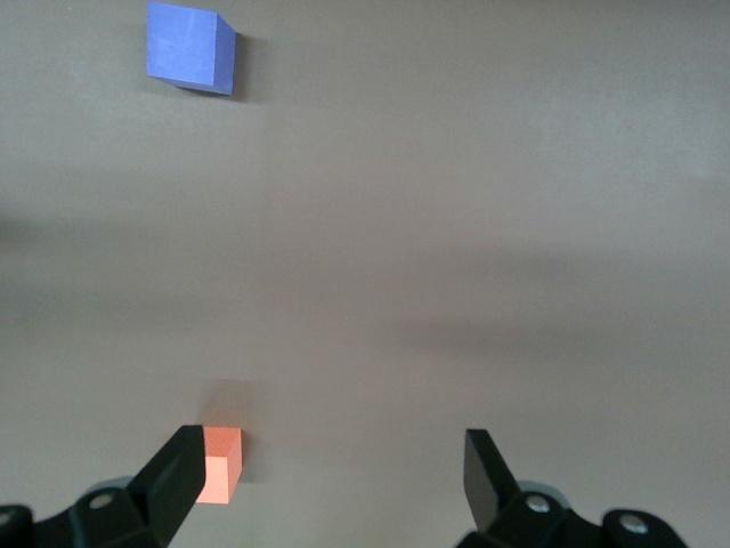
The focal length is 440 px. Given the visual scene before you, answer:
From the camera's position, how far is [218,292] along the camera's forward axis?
50.5 cm

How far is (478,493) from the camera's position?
0.130 meters

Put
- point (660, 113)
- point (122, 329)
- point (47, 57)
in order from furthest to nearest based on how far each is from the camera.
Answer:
1. point (122, 329)
2. point (660, 113)
3. point (47, 57)

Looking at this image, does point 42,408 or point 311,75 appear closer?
point 311,75

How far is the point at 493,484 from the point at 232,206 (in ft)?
1.405

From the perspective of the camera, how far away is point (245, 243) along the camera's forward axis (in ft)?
1.611

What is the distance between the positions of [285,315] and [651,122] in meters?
0.455

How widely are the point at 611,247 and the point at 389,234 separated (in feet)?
0.843

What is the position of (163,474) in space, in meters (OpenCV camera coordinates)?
(-0.055, 0.054, 0.119)

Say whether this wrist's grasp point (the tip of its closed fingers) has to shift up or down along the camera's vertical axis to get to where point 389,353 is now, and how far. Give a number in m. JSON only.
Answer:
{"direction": "down", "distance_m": 0.033}

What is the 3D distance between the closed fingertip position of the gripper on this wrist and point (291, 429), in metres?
0.421

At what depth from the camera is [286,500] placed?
1.909ft

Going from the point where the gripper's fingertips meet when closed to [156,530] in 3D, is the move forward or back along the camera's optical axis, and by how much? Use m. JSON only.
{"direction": "back", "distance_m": 0.046}

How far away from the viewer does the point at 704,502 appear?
601 millimetres

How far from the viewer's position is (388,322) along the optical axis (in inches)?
20.47

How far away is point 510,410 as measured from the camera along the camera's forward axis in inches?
21.84

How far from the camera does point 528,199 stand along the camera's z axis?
0.487 m

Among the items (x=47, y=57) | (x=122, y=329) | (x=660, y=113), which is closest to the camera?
(x=47, y=57)

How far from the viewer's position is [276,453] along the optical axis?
56.2 cm

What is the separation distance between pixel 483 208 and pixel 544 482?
379 millimetres

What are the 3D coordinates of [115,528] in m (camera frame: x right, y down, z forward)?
(-0.056, 0.056, 0.097)

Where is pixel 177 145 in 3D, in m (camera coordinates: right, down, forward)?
(-0.201, -0.137, 0.462)

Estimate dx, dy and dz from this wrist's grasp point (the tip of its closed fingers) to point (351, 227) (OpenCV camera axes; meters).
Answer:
(-0.007, -0.113, 0.326)

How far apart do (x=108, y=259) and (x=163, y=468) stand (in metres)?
0.444

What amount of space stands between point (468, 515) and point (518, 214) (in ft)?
1.343

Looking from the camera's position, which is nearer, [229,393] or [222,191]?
[222,191]

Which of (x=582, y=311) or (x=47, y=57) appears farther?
(x=582, y=311)
